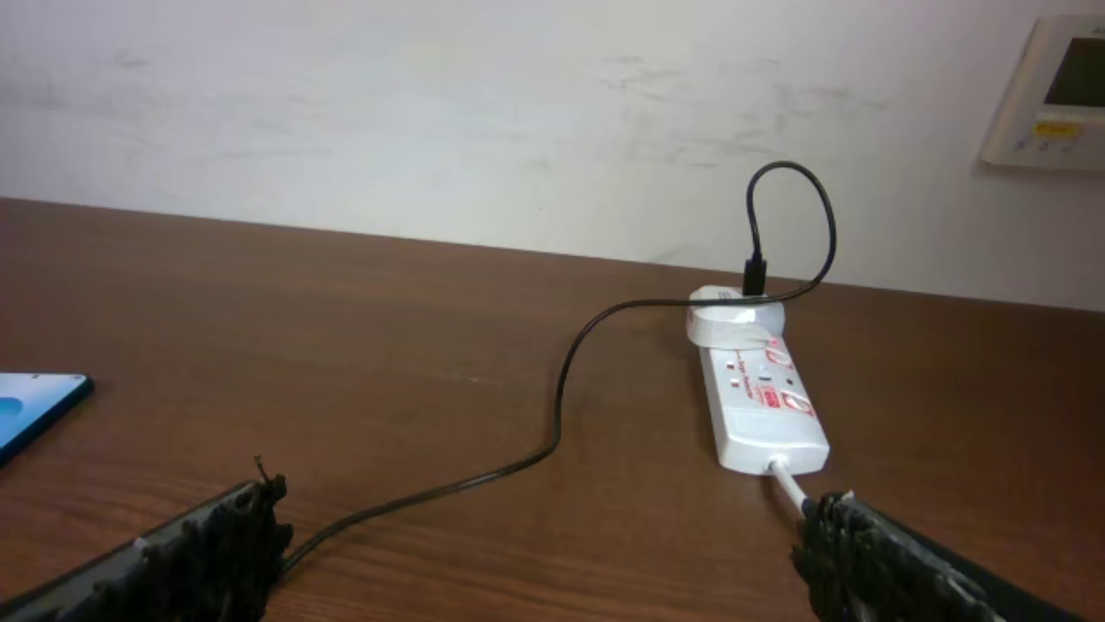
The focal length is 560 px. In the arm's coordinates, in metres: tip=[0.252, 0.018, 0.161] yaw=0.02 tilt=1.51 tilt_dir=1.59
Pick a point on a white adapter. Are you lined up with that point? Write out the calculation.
White adapter: at (769, 432)
Going straight down, the gripper lands: below the picture
Gap right in the picture ≈ 0.142 m
Gap up in the picture ≈ 0.202 m
Picture right, in the arm's axes = (cos(yaw), sin(yaw)) = (cos(0.02), sin(0.02)) = (1.000, 0.020)
Picture up, in the arm's axes = (-sin(yaw), cos(yaw)) = (-0.020, 1.000)
Move = gap right * picture right + gap up * picture up = 0.142 * (1.000, 0.020) + 0.202 * (-0.020, 1.000) = (0.138, 0.205) m
New position = tip + move = (0.252, 0.018) + (0.138, 0.205) = (0.390, 0.223) m
Length of the move = sqrt(0.138^2 + 0.205^2) = 0.247 m
Lined up (within 0.02 m)? 0.247 >= 0.02, so no
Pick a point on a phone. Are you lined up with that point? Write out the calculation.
Phone: at (40, 396)
Going straight down, the gripper lands: below the picture
Gap right in the picture ≈ -0.329 m
Gap up in the picture ≈ 0.225 m
Picture right, in the arm's axes = (cos(yaw), sin(yaw)) = (cos(0.02), sin(0.02)) = (1.000, 0.020)
Picture up, in the arm's axes = (-sin(yaw), cos(yaw)) = (-0.020, 1.000)
Move = gap right * picture right + gap up * picture up = -0.329 * (1.000, 0.020) + 0.225 * (-0.020, 1.000) = (-0.334, 0.218) m
New position = tip + move = (0.252, 0.018) + (-0.334, 0.218) = (-0.082, 0.236) m
Length of the move = sqrt((-0.334)^2 + 0.218^2) = 0.399 m
Lined up (within 0.02 m)? 0.399 >= 0.02, so no
